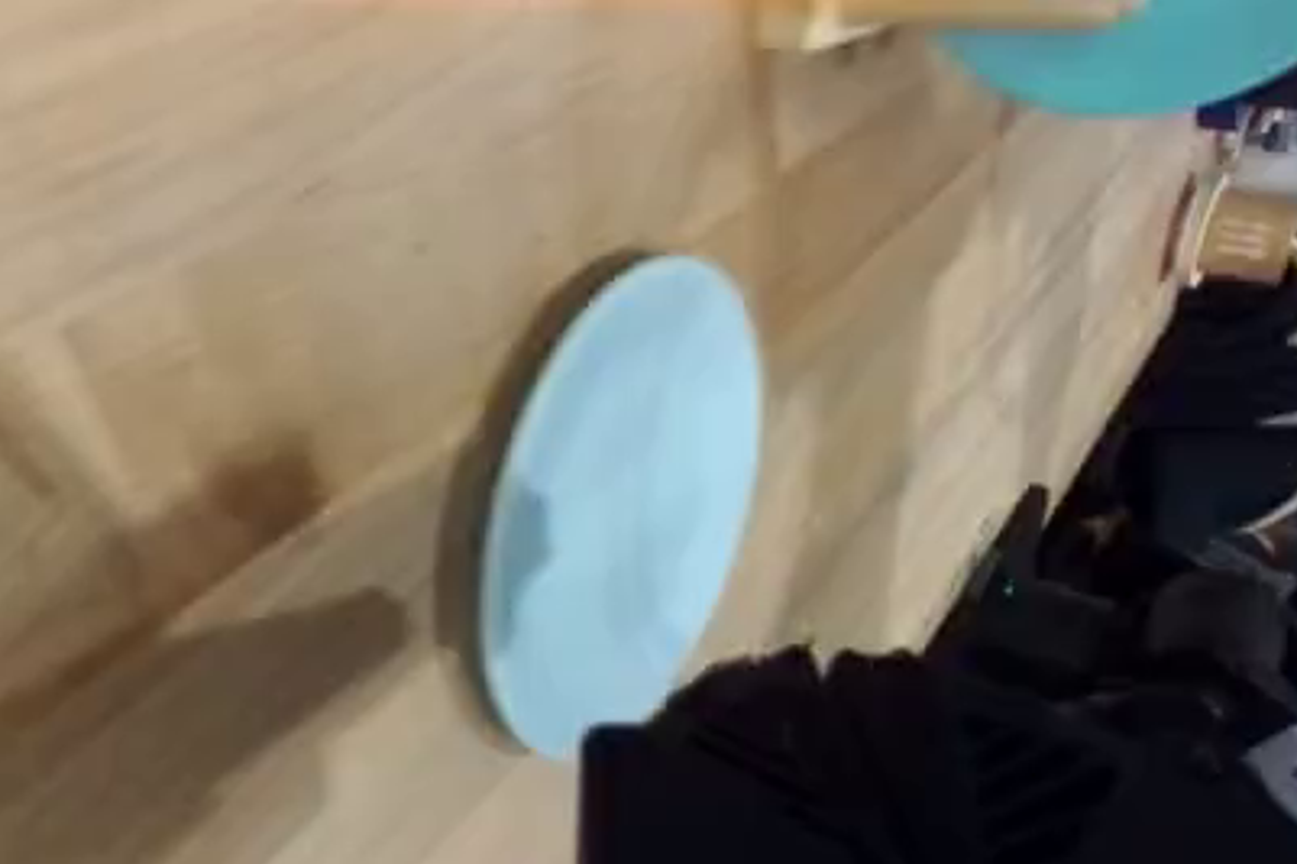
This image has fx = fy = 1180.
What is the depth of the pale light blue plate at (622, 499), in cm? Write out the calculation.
Real span ≈ 11.2 cm
Opposite edges: (537, 750), (701, 259)
Apparent span = √((701 − 537)² + (750 − 259)²) = 518 px
Distance = focal length × real span ÷ apparent span = 1180 × 11.2 ÷ 518 = 25.5 cm
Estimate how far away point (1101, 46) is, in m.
0.267
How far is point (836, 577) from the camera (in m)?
0.426
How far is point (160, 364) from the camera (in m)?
0.157
